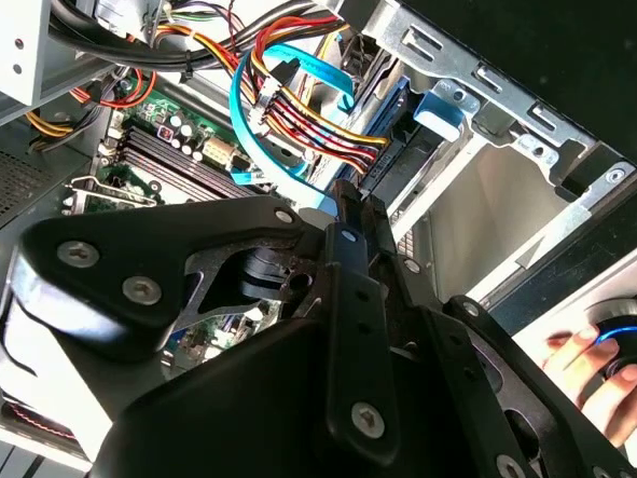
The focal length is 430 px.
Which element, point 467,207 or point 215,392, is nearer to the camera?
point 215,392

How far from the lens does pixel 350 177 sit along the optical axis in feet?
0.603

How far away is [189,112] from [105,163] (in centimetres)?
9.4

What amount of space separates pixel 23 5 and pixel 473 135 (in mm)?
164

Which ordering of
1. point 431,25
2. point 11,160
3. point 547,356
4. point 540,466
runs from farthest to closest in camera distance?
point 547,356
point 11,160
point 431,25
point 540,466

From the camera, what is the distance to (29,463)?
1167 millimetres

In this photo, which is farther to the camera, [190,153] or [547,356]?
[547,356]

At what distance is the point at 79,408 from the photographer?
0.068 metres

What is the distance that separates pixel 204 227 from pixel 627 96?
4.92 inches

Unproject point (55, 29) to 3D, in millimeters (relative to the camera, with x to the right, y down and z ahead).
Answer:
(-118, -94, 191)

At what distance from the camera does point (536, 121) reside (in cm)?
13.5

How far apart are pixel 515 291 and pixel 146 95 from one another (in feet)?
0.886

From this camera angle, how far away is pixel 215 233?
0.096m

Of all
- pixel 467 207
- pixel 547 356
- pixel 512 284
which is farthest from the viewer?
pixel 547 356

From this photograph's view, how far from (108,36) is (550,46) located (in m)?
0.210

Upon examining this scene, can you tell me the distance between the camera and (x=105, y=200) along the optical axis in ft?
1.247

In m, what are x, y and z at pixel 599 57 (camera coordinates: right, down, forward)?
(0.079, -0.051, 0.118)

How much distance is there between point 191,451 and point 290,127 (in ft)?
0.419

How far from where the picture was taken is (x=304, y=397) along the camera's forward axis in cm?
7.2

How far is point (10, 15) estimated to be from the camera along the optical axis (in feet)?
0.487

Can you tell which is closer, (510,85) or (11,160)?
(510,85)

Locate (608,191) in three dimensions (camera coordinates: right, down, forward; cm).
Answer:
(10.1, -1.7, 14.6)

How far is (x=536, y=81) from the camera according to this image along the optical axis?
0.406ft
